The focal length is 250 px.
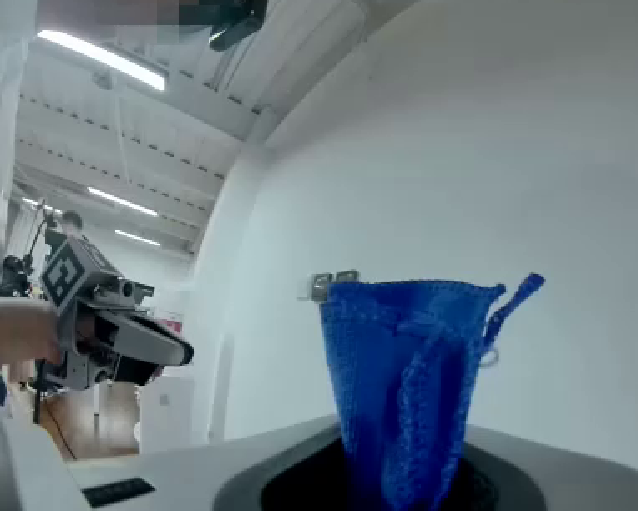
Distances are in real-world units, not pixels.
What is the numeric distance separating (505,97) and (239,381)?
1.554 metres

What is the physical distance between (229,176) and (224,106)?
0.745 metres

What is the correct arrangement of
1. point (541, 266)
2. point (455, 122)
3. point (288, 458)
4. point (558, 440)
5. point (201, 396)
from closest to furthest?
point (288, 458) < point (558, 440) < point (541, 266) < point (455, 122) < point (201, 396)

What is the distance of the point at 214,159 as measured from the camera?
11.721ft

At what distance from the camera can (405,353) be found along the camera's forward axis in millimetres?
69

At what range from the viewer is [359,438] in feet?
0.214

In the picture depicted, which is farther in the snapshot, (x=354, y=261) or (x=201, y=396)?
(x=201, y=396)

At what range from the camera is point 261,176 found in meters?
2.288

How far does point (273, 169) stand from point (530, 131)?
6.267 feet

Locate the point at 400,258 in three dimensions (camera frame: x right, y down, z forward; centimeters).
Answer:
(18.0, 0.3, 55.1)

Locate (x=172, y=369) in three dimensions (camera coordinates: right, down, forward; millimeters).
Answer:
(-834, 587, 1289)

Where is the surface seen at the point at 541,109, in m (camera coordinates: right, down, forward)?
(0.411, -0.317, 0.348)

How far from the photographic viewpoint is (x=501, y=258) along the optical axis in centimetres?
33.6

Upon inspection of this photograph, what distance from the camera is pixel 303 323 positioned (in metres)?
0.849

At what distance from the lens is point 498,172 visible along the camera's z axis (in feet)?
1.300

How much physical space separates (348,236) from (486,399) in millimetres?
591

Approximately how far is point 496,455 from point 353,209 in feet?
2.580

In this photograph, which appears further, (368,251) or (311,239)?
(311,239)

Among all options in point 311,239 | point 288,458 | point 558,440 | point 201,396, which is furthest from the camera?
point 201,396

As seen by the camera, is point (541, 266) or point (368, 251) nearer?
point (541, 266)

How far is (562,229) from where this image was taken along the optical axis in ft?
0.856

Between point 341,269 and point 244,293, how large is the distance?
1022 mm

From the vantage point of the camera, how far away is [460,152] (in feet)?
1.648
